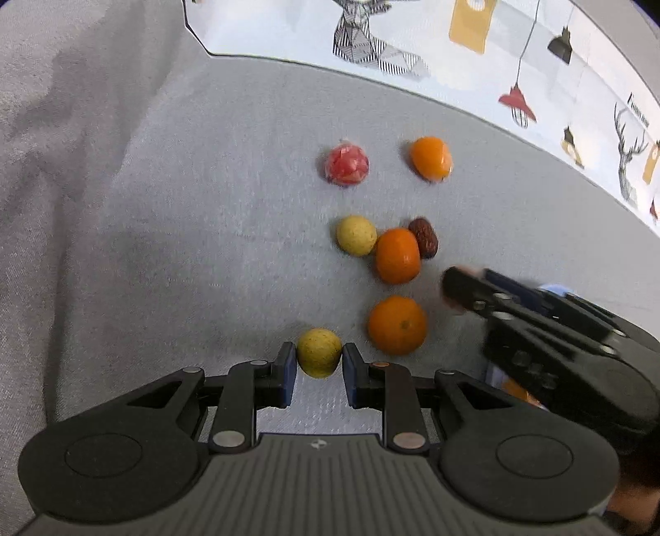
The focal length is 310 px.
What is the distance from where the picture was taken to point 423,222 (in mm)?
218

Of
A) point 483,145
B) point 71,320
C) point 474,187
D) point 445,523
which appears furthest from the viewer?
point 483,145

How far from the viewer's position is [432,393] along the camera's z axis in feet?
0.30

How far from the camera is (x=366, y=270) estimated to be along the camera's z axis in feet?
0.70

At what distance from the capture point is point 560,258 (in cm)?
27.1

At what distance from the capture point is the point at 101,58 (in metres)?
0.12

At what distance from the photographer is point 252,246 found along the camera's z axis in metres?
0.20

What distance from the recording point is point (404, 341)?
18.6cm

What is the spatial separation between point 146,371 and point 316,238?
0.14 metres

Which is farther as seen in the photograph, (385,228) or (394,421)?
(385,228)

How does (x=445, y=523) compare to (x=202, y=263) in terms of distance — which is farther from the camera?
(x=202, y=263)

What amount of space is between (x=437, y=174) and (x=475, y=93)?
20.0 cm

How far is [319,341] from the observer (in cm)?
14.1

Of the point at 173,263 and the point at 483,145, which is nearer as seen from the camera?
the point at 173,263

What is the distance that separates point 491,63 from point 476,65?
3.0 cm

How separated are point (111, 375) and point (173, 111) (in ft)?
0.70

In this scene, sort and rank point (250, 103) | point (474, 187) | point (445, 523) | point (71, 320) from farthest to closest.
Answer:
point (474, 187) > point (250, 103) > point (71, 320) > point (445, 523)

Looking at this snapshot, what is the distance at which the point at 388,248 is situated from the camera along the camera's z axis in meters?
0.19

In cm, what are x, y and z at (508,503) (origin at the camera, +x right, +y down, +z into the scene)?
(3.4, 4.1, 3.6)

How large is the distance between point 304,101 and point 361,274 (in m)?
0.17

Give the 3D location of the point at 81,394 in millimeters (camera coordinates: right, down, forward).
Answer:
(-155, 77, 142)

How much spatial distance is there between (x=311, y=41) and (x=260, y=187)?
0.22 meters

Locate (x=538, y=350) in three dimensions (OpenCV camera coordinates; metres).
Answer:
(0.081, 0.028, 0.091)
